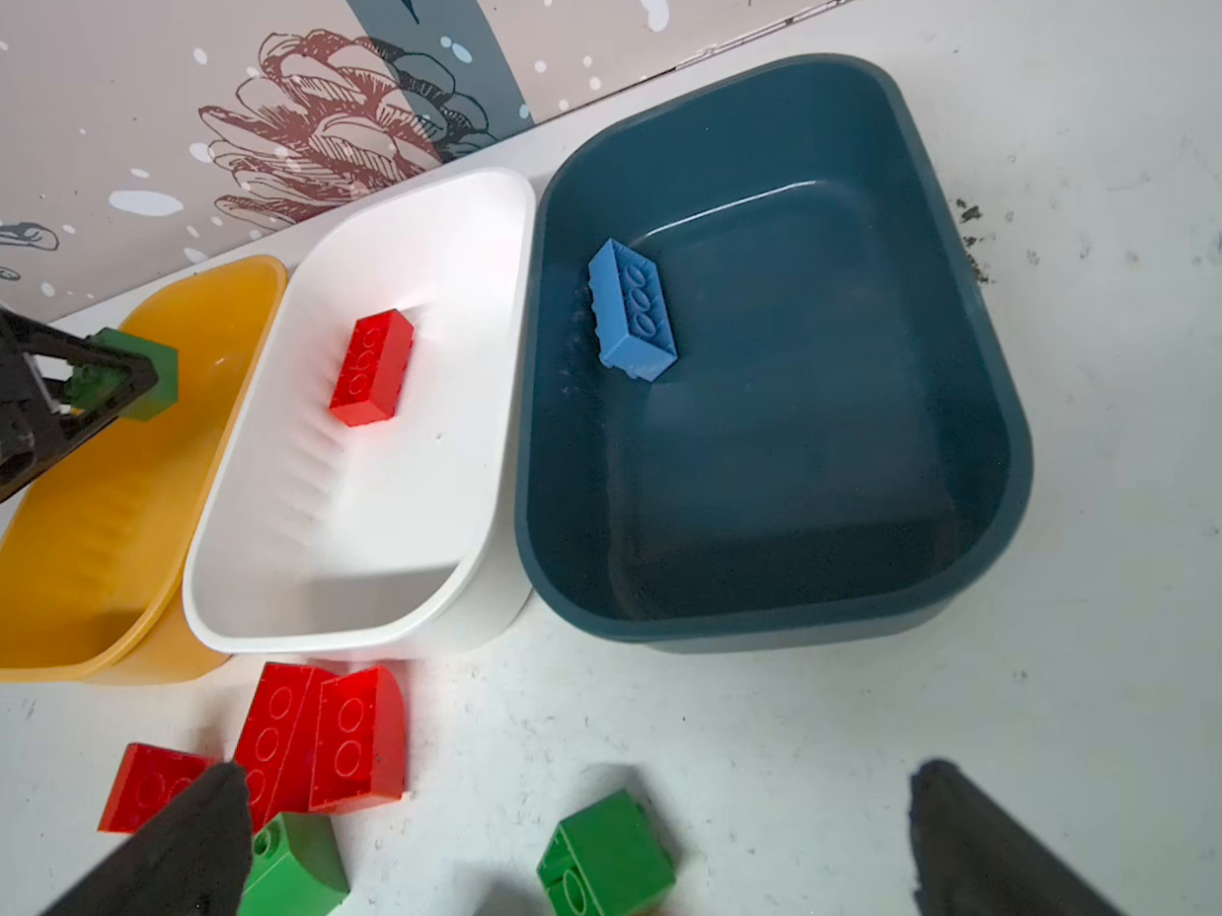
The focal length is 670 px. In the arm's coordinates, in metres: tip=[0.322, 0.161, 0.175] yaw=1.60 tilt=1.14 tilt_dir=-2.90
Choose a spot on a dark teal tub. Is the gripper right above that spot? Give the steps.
Dark teal tub: at (969, 405)
Going straight down, the gripper lands at: (787, 865)
Error right in the picture ~ 0.089 m
Error up in the picture ~ 0.116 m
Picture right, in the arm's axes = (cos(yaw), sin(yaw)) = (cos(1.60), sin(1.60)) = (-0.029, 1.000)
Picture up, in the arm's axes = (-sin(yaw), cos(yaw)) = (-1.000, -0.029)
Move = error right * picture right + error up * picture up = 0.089 * (-0.029, 1.000) + 0.116 * (-1.000, -0.029) = (-0.119, 0.086) m
Target = tip + move = (0.322, 0.161) + (-0.119, 0.086) = (0.203, 0.247) m
Distance to move = sqrt((-0.119)**2 + 0.086**2) = 0.147 m
Lined up (within 0.02 m)? 0.147 >= 0.02, so no
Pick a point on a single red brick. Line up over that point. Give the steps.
Single red brick: at (372, 367)
Going straight down, the gripper lands at: (787, 865)
Error right in the picture ~ -0.188 m
Error up in the picture ~ 0.235 m
Picture right, in the arm's axes = (cos(yaw), sin(yaw)) = (cos(1.60), sin(1.60)) = (-0.029, 1.000)
Picture up, in the arm's axes = (-sin(yaw), cos(yaw)) = (-1.000, -0.029)
Move = error right * picture right + error up * picture up = -0.188 * (-0.029, 1.000) + 0.235 * (-1.000, -0.029) = (-0.230, -0.195) m
Target = tip + move = (0.322, 0.161) + (-0.230, -0.195) = (0.092, -0.034) m
Distance to move = sqrt((-0.230)**2 + (-0.195)**2) = 0.302 m
Lined up before moving (within 0.02 m)? 0.302 >= 0.02, so no
